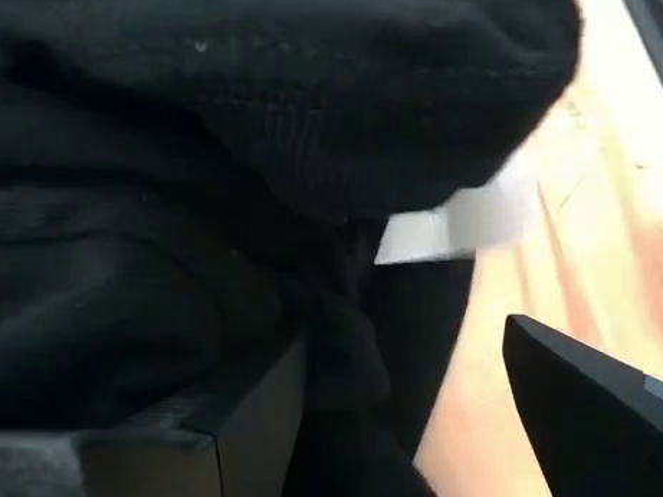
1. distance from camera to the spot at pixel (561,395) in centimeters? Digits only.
7.8
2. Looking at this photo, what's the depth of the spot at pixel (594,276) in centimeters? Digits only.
14.1
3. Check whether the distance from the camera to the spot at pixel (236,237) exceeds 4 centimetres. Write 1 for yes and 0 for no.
1
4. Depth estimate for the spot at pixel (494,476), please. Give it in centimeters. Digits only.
12.9
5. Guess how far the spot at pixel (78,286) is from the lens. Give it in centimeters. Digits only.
6.8
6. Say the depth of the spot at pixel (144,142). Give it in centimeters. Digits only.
7.5
